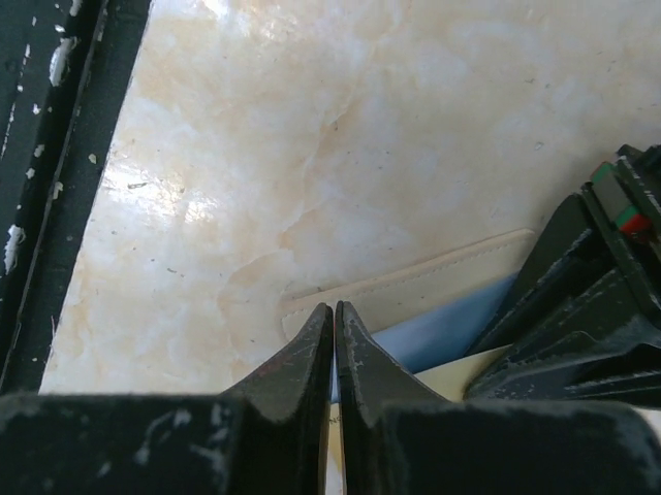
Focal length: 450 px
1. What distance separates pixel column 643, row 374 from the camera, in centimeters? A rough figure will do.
Approximately 13 centimeters.
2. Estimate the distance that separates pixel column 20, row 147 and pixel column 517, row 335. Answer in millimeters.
The distance is about 179 millimeters.
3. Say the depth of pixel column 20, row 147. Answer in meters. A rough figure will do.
Roughly 0.14 meters from the viewpoint.
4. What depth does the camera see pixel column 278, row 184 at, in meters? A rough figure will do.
0.15 meters from the camera.
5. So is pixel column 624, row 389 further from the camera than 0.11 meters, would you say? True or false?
true
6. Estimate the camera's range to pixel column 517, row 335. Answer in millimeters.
It's about 161 millimeters away.
